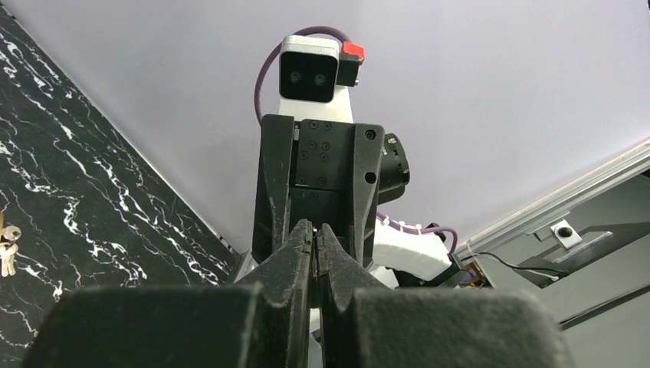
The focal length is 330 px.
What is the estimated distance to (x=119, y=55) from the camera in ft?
2.225

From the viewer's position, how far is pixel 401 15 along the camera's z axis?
0.621 meters

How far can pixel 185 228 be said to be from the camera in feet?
2.283

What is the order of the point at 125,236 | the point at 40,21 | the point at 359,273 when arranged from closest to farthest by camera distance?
the point at 359,273
the point at 125,236
the point at 40,21

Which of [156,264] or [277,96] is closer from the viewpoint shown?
[156,264]

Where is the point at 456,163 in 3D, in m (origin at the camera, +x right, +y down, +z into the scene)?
(0.300, -0.051, 0.722)

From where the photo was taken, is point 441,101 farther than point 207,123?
No

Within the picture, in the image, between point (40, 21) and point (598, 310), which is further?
point (598, 310)

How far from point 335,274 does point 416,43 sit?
0.657 meters

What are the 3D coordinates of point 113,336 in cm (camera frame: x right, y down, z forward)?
(-1.9, 1.4, 3.1)

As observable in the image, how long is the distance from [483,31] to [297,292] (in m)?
0.706

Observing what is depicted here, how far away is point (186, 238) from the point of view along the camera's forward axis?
0.682 meters

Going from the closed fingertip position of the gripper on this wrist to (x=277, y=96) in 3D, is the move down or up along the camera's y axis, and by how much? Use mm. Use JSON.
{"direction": "up", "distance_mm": 208}

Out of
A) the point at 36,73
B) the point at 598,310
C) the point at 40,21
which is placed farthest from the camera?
the point at 598,310

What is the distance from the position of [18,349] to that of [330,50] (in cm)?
45.0

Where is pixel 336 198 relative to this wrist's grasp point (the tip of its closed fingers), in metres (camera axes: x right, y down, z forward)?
(0.015, -0.009, 0.087)

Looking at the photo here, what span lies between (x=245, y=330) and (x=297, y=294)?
0.043 metres

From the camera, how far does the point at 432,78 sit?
660 millimetres

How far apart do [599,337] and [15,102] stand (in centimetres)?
315.2

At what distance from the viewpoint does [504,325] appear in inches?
1.24

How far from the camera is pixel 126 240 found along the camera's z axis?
555 mm

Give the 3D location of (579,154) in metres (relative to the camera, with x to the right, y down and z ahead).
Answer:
(0.556, -0.070, 0.698)

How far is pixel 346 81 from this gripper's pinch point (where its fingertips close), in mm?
140

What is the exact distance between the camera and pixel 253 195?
784 millimetres

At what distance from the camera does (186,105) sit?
27.96 inches

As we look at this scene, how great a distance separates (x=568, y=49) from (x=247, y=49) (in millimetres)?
619

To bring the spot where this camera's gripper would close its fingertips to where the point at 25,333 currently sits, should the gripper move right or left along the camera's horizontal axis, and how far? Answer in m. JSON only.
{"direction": "left", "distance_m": 0.329}
